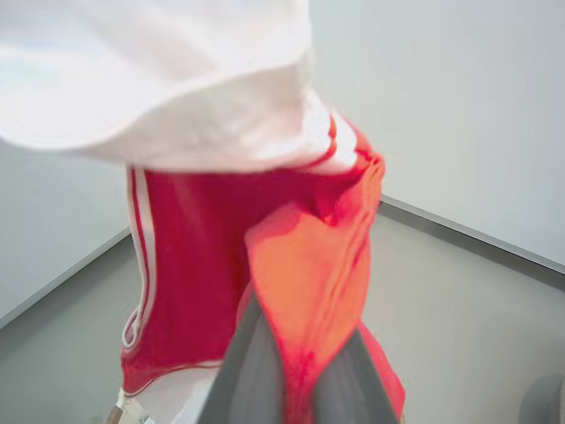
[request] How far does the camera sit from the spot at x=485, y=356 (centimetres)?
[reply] Around 48.4 centimetres
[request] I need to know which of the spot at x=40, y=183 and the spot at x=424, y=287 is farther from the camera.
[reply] The spot at x=424, y=287
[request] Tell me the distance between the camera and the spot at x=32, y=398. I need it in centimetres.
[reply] Around 44.0 centimetres
